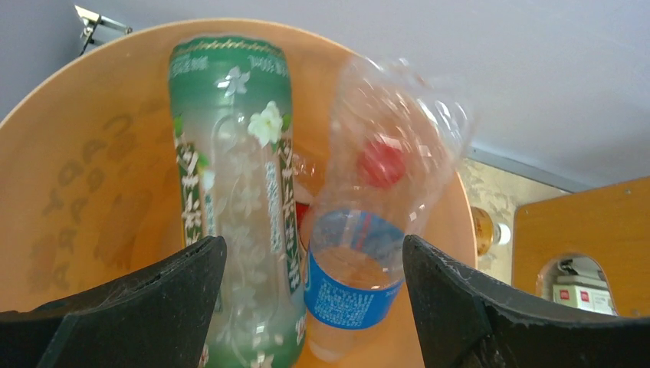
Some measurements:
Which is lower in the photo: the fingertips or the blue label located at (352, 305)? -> In the photo, the blue label located at (352, 305) appears lower than the fingertips.
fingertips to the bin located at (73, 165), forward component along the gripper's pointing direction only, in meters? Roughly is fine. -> Projected onto the approach axis, the distance from the fingertips to the bin located at (73, 165) comes to 0.05 m.
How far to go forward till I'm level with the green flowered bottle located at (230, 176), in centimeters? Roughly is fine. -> Depth-wise, along the approach, the green flowered bottle located at (230, 176) lies in front of the fingers by 3 cm.
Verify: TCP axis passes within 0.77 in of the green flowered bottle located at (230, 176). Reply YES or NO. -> NO
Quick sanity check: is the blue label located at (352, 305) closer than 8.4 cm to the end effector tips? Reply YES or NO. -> YES
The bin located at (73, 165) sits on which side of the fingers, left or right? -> Relative to the gripper, the bin located at (73, 165) is on the left.
